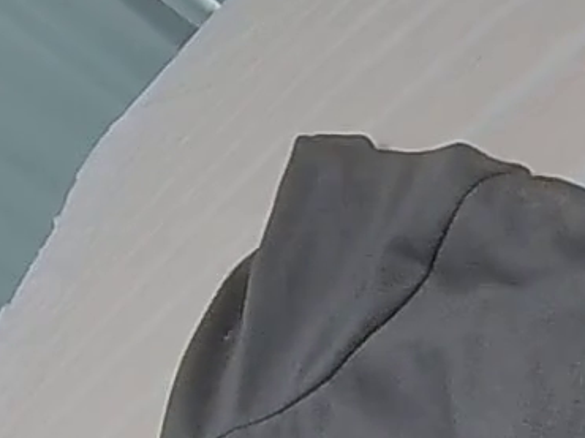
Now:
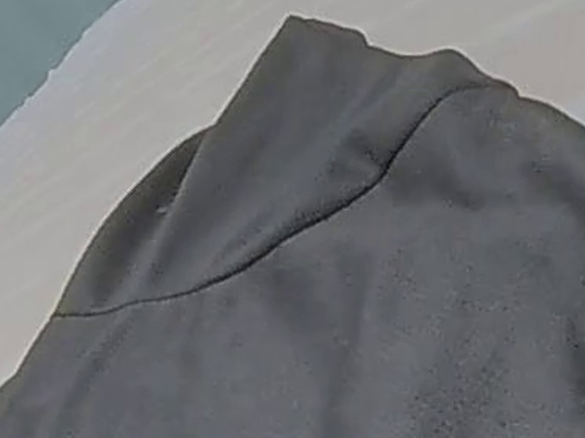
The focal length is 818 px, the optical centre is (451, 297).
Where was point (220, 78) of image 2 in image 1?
[239, 202]
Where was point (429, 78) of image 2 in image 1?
[447, 173]
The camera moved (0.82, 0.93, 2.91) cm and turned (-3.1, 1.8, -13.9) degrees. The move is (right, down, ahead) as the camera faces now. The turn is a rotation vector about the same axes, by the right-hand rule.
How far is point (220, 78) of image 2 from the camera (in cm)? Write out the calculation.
In image 1: (239, 202)
Lens distortion: too large to triangulate
Depth ~ 46.1 cm
